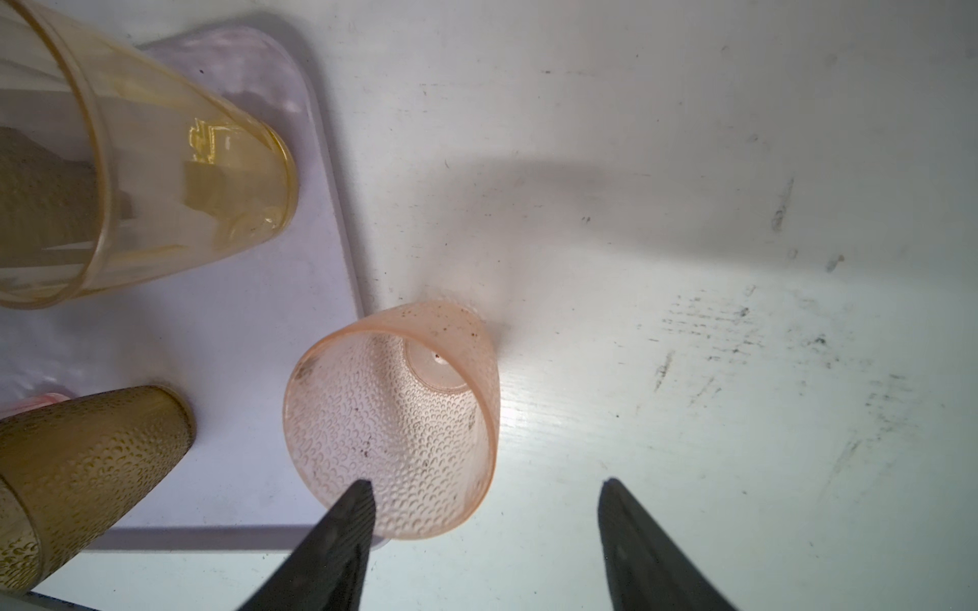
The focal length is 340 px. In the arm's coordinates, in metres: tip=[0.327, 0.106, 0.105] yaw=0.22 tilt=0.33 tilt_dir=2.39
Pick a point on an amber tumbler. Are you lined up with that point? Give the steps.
Amber tumbler: at (89, 450)
Going straight down, the gripper lands at: (492, 461)
Gap right in the image ≈ -0.199 m
Gap up in the image ≈ -0.030 m (measured parallel to the ground, though from here the point appears above the landing spot)
Image right, in the arm's axes = (cos(yaw), sin(yaw)) = (cos(0.22), sin(0.22)) = (0.976, 0.218)
Image up, in the arm's axes = (-sin(yaw), cos(yaw)) = (-0.218, 0.976)
Move = gap right × image right + gap up × image up = -0.199 × (0.976, 0.218) + (-0.030) × (-0.218, 0.976) = (-0.188, -0.073) m
Target = tip + move = (0.327, 0.106) + (-0.188, -0.073) = (0.139, 0.033) m
Length of the move = √((-0.188)² + (-0.073)²) = 0.202 m
Lined up (within 0.02 m)? 0.202 ≥ 0.02, so no
